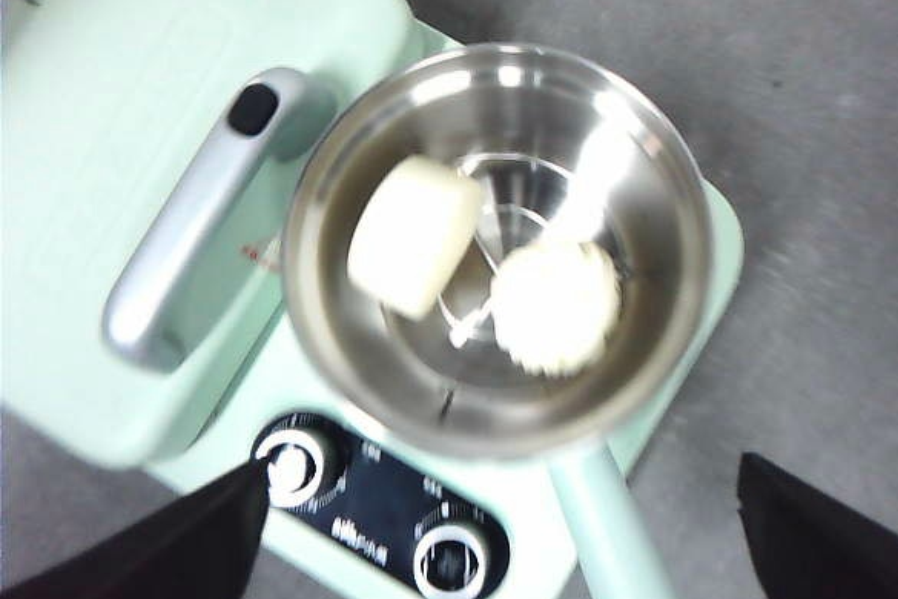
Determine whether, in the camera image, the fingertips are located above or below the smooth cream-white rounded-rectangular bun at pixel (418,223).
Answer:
Below
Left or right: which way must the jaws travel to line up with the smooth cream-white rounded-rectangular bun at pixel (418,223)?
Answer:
Left
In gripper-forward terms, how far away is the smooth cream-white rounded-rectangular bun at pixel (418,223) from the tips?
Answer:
14.8 cm
